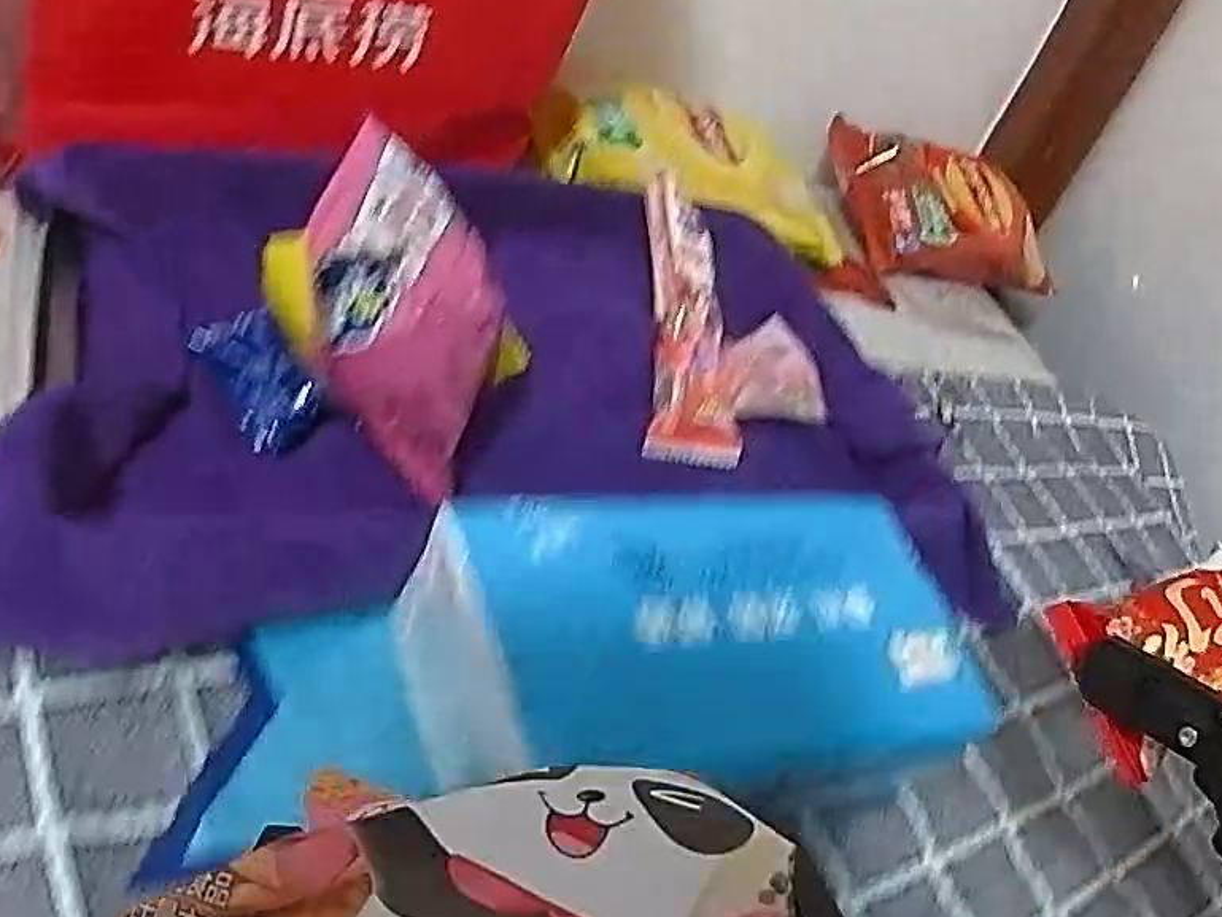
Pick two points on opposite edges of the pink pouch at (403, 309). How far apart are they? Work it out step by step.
Real size ≈ 5.5 cm
Edges: (319, 317), (501, 301)
Apparent size = sqrt((501 - 319)^2 + (317 - 301)^2) = 183 px
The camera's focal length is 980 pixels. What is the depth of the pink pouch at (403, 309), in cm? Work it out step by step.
Distance from the camera = focal length * real size / apparent size = 980 * 5.5 / 183 = 29.5 cm
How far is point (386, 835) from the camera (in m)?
0.091
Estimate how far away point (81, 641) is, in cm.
23.6
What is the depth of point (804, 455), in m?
0.392
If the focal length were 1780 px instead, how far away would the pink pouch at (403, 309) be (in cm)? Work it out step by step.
Distance from the camera = focal length * real size / apparent size = 1780 * 5.5 / 183 = 53.5 cm
